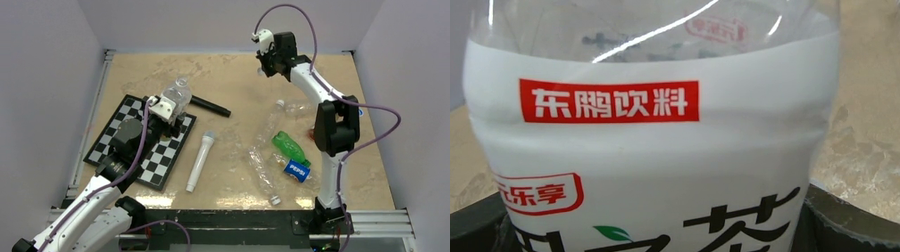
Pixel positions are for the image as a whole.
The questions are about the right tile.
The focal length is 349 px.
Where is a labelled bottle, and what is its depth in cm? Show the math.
Position in the image: (655, 151)
Opposite edges: (465, 98), (834, 98)
Apparent size = 834 - 465 = 369 px
Real size ~ 6.2 cm
Depth = focal length * real size / apparent size = 349 * 6.2 / 369 = 5.9 cm
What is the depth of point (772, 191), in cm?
6.2
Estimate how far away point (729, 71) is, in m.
0.05
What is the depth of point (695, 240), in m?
0.07
